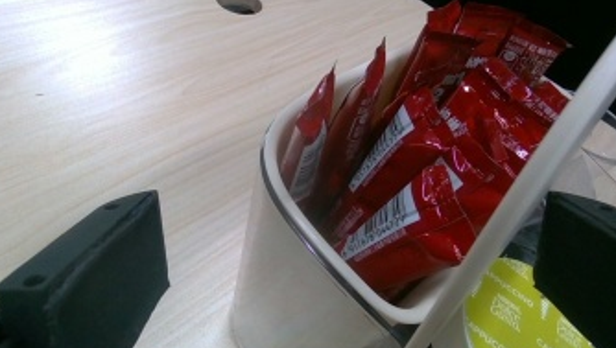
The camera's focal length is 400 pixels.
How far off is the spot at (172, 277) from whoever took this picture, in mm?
approximately 226 mm
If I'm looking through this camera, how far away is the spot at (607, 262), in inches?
approximately 2.8 in
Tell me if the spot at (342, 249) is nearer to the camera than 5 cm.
no
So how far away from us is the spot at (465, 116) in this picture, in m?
approximately 0.148 m
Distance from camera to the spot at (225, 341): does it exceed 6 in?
yes
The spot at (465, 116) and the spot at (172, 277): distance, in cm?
approximately 17.5 cm
